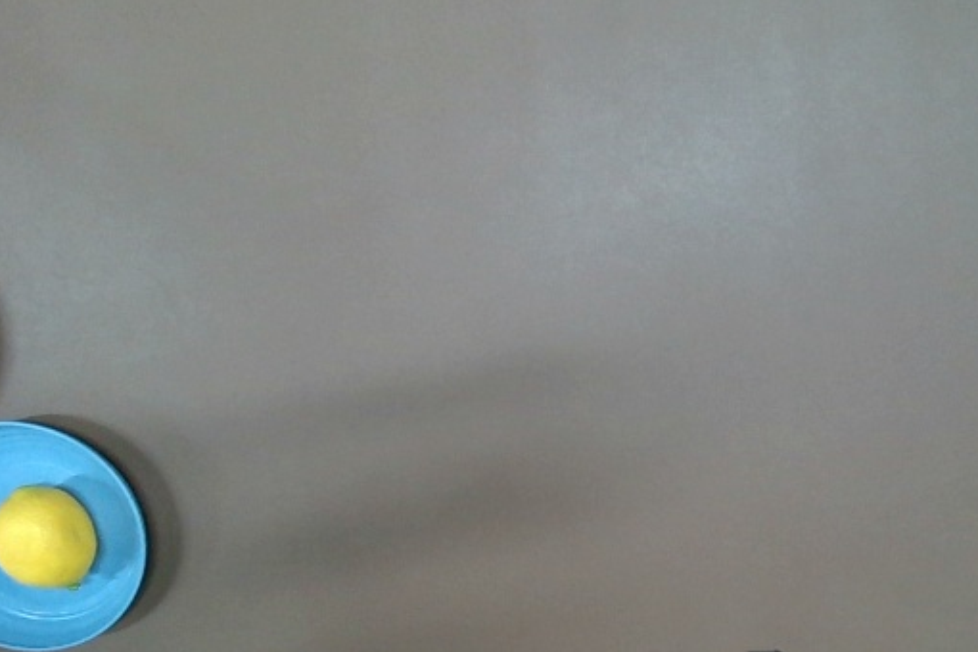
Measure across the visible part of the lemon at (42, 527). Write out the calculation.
Physical size ≈ 7.9 cm
Endpoints: (42, 486), (42, 587)
Apparent size = 587 - 486 = 101 px
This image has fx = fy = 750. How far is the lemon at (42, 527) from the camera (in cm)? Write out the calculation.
Distance from the camera = focal length · physical size / apparent size = 750 · 7.9 / 101 = 58.7 cm
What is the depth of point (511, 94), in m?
0.562
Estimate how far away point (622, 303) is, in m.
0.591
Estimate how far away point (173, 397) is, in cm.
60.3
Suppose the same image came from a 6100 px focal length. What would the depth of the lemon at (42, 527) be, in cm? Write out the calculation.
Distance from the camera = focal length · physical size / apparent size = 6100 · 7.9 / 101 = 477.1 cm
